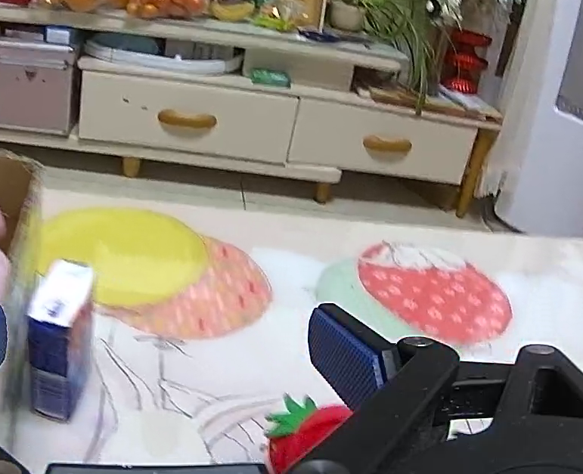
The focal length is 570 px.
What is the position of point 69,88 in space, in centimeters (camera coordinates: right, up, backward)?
(-50.2, 33.9, -119.5)

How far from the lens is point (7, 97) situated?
117.7cm

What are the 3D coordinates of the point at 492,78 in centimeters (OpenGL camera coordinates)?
(63.5, 46.0, -162.4)

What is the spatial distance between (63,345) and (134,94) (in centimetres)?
111.5

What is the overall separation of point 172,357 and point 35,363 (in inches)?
3.81

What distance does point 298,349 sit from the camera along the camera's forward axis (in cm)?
35.0

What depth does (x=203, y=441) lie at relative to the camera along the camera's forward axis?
272 mm

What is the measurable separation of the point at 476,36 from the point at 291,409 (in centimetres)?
153.9

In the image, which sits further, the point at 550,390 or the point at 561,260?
the point at 561,260

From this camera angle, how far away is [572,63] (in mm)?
1384

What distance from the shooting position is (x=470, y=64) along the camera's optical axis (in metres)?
1.591

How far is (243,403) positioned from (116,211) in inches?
8.32

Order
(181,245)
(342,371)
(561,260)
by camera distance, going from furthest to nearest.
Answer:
(561,260) > (181,245) > (342,371)

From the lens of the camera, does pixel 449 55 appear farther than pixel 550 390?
Yes

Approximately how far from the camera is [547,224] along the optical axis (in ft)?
5.173

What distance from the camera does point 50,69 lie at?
3.821 feet

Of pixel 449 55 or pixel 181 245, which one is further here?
pixel 449 55

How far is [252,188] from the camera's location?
145.6cm

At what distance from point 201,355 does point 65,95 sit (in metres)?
1.065

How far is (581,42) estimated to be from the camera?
1355mm

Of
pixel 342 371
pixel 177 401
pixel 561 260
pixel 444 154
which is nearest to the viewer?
pixel 342 371

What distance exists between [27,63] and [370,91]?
2.748ft

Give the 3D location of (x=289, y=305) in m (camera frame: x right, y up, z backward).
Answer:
(0.000, -0.047, -0.387)
